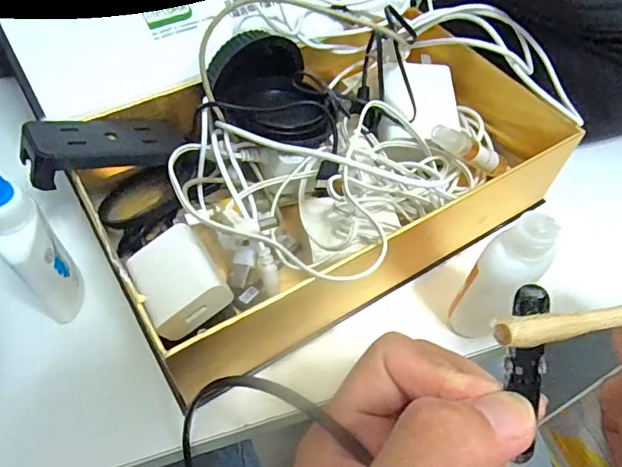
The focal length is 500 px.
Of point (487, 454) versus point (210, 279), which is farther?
point (210, 279)

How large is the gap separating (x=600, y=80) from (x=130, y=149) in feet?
0.906

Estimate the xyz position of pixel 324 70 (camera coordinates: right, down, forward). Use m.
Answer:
(0.009, -0.114, 0.345)

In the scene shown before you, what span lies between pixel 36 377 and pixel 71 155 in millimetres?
112

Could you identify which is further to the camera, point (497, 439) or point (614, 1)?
point (614, 1)

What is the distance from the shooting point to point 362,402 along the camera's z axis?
165mm

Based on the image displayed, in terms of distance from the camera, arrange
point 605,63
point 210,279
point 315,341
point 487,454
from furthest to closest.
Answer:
point 605,63 > point 315,341 > point 210,279 > point 487,454

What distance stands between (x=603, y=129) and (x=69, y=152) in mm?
310

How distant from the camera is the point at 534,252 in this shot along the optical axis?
0.670ft

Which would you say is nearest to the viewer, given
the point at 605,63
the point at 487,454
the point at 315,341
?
the point at 487,454

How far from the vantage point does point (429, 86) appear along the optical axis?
12.15 inches

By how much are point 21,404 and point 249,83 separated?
0.666 ft

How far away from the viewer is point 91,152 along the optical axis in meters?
0.243

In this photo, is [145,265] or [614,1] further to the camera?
[614,1]

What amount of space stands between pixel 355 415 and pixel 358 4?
0.254 metres

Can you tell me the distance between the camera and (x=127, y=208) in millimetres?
292

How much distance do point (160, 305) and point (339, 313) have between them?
0.092 meters

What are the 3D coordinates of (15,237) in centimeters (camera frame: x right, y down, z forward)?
(-12.6, 0.2, 21.0)

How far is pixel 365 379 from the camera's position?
16.6 centimetres

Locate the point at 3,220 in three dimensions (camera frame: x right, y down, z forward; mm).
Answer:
(-129, -6, 208)

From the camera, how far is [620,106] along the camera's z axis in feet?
0.993

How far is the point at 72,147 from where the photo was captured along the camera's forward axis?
0.237m

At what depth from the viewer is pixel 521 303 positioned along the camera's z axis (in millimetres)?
146
